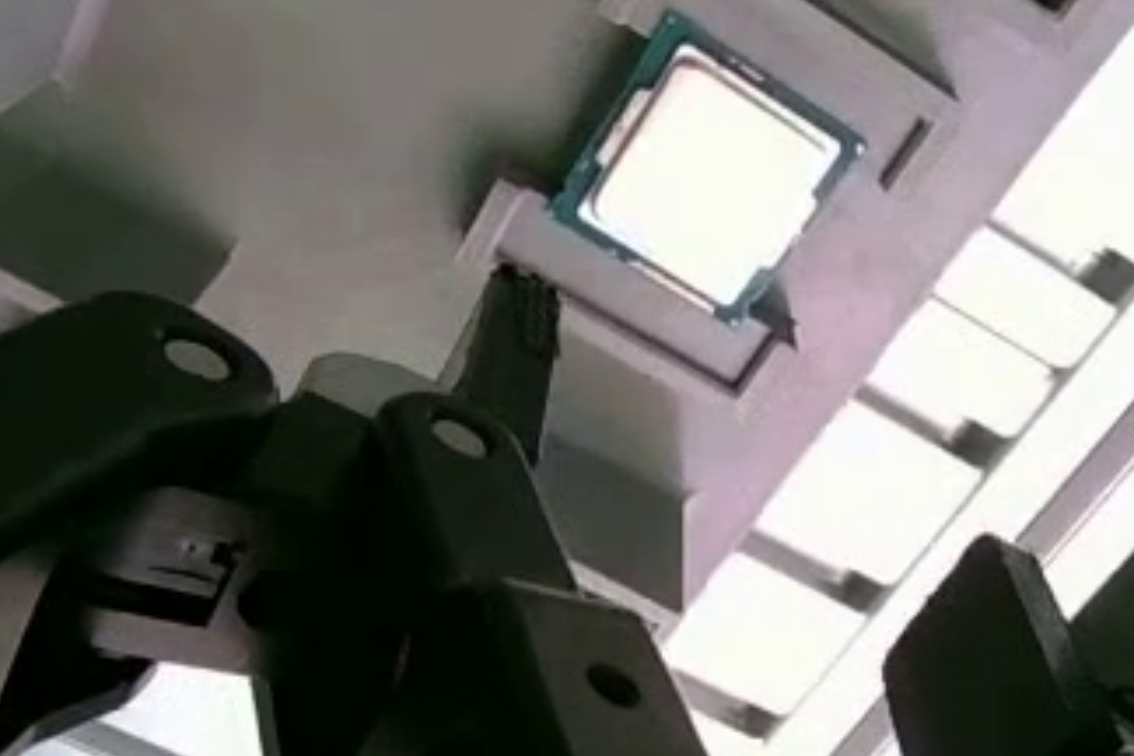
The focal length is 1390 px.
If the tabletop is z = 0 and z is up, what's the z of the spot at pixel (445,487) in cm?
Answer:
13.9
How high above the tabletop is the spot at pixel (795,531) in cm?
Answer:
0.0
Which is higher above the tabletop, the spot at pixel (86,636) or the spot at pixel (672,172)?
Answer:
spot at pixel (86,636)
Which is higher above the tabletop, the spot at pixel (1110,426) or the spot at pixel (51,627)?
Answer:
spot at pixel (51,627)
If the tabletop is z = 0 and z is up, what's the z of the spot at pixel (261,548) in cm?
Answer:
14.1
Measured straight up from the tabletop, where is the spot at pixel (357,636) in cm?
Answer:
14.3
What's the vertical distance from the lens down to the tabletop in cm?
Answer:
23.1
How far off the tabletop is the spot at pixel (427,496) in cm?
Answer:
14.1
